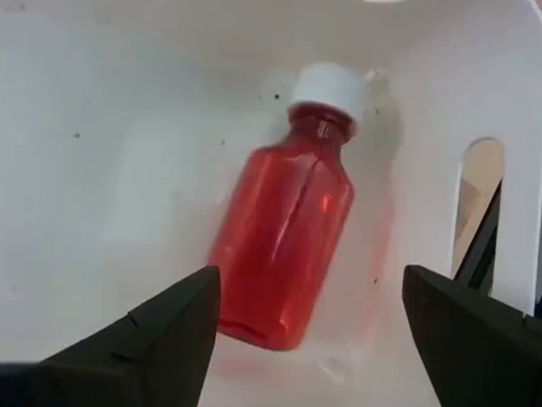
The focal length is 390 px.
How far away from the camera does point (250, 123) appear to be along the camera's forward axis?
166 millimetres

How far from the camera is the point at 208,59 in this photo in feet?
0.538

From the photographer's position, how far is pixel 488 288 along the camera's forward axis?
0.574 feet

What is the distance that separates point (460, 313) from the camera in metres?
0.076

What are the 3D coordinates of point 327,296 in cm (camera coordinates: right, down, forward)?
(2.5, 4.0, 16.8)

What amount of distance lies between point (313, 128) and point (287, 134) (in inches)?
0.42

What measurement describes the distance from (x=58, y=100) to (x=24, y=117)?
0.014 meters

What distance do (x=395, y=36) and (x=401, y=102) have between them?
0.028m

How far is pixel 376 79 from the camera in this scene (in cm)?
17.5

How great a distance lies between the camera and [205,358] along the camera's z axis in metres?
0.090

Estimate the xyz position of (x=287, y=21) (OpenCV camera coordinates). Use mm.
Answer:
(7, -79, 170)

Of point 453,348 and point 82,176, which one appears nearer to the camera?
point 453,348

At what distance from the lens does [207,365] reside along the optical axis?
3.59 inches

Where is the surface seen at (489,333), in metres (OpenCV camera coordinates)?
(0.039, 0.023, 0.067)

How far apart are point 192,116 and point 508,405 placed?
0.140 m

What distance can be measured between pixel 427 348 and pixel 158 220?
0.109 m

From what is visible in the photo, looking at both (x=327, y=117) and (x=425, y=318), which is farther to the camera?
(x=327, y=117)

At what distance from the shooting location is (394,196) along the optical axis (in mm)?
170

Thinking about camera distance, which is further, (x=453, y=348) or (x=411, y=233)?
(x=411, y=233)

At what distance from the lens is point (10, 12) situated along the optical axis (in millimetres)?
151

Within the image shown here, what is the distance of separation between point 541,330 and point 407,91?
0.417 feet
